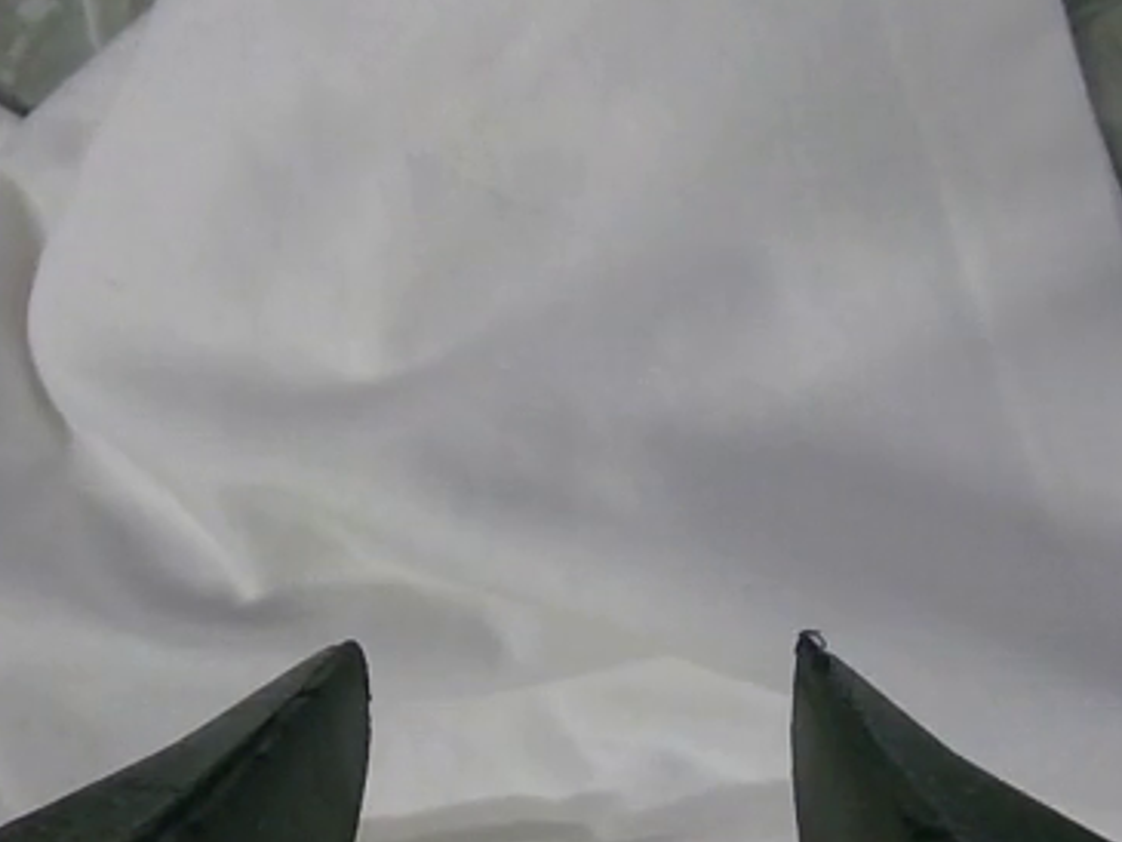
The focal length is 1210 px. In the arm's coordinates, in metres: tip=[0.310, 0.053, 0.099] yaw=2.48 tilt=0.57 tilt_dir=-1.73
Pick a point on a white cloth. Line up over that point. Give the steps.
White cloth: pixel (576, 271)
Going straight down, the gripper lands at: (735, 459)
Gap right in the image ≈ -0.031 m
Gap up in the image ≈ 0.034 m
Image right, in the arm's axes = (cos(yaw), sin(yaw)) = (cos(2.48), sin(2.48)) = (-0.789, 0.614)
Image up, in the arm's axes = (-sin(yaw), cos(yaw)) = (-0.614, -0.789)
Move = gap right × image right + gap up × image up = -0.031 × (-0.789, 0.614) + 0.034 × (-0.614, -0.789) = (0.004, -0.046) m
Goal = tip + move = (0.310, 0.053) + (0.004, -0.046) = (0.314, 0.007) m
Length of the move = √(0.004² + (-0.046)²) = 0.046 m
Lined up to begin with (within 0.02 m)? 0.046 ≥ 0.02, so no
